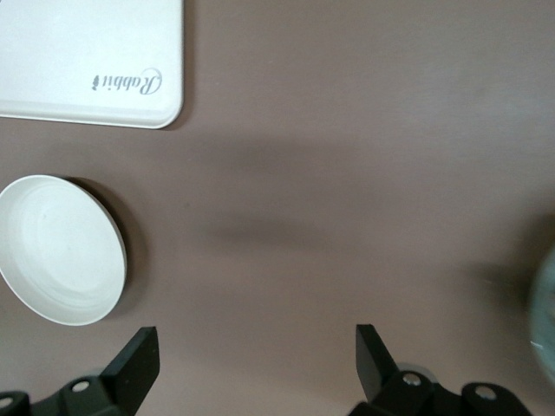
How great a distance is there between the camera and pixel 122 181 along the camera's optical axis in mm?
394

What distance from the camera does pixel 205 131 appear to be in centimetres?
35.5

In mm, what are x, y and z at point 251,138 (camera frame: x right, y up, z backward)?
(-29, 73, -345)

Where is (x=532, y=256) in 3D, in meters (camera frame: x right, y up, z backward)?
(0.235, -0.044, -0.309)

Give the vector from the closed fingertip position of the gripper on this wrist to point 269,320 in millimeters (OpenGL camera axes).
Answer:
(-1, -70, -229)

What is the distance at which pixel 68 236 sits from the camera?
42.8cm

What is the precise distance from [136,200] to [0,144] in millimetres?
200

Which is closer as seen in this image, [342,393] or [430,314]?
[430,314]

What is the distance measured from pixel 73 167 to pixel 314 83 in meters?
0.305

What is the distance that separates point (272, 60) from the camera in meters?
0.321

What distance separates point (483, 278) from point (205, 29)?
0.365 m

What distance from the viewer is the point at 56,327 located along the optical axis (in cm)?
47.9

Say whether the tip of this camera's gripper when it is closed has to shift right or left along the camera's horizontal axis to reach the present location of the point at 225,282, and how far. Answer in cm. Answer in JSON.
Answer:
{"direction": "left", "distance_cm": 5.2}

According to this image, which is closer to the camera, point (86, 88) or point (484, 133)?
point (484, 133)

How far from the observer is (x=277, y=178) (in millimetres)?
349

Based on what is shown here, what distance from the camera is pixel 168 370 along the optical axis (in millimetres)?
449

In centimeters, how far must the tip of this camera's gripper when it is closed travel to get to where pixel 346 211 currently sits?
20.1

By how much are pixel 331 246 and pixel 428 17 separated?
0.742 feet

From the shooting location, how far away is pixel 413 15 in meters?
0.285

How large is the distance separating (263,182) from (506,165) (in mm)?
227

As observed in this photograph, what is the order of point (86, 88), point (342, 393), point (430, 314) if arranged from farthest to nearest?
point (342, 393) → point (86, 88) → point (430, 314)

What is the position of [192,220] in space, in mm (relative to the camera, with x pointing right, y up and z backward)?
(-99, -13, -385)

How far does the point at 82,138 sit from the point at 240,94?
0.203 metres

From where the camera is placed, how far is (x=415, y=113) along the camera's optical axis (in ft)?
0.996

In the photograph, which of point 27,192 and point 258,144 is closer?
point 258,144

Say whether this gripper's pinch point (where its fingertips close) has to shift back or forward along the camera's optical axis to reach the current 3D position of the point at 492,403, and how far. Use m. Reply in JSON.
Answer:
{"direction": "back", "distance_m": 0.074}

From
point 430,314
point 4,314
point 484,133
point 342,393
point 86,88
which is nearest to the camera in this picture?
point 484,133
